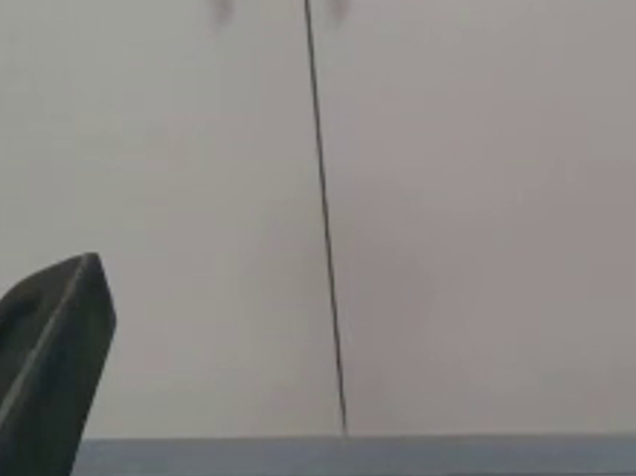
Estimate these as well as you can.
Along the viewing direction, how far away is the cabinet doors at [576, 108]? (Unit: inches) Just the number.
29.1
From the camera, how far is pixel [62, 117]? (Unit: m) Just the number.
0.776
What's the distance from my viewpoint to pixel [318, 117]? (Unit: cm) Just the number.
76.2
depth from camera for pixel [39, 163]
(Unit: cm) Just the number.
79.9
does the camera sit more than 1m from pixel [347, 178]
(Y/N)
N
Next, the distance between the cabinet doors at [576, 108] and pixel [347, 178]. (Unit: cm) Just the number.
19.3
